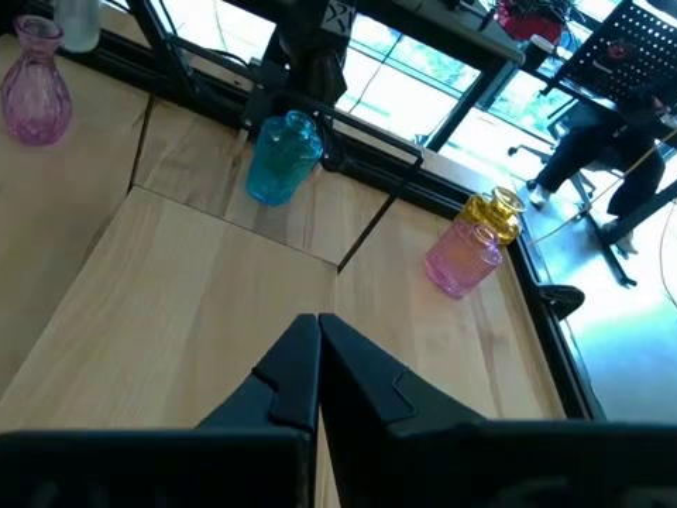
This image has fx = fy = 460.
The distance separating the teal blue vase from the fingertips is 38.8cm.
